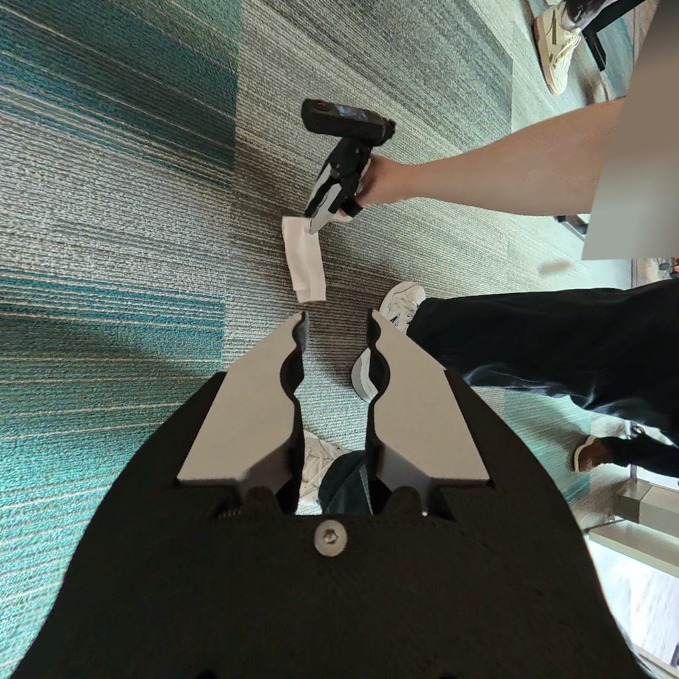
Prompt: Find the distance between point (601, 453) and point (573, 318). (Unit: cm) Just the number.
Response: 142.6

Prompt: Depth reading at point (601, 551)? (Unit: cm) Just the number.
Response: 154.7

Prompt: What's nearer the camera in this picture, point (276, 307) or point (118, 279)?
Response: point (118, 279)

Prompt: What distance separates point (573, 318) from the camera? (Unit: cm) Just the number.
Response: 38.3

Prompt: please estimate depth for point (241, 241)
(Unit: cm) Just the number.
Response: 46.9

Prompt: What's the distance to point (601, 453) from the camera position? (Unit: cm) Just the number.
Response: 133.0

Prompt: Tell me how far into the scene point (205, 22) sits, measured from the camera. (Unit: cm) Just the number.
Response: 43.5

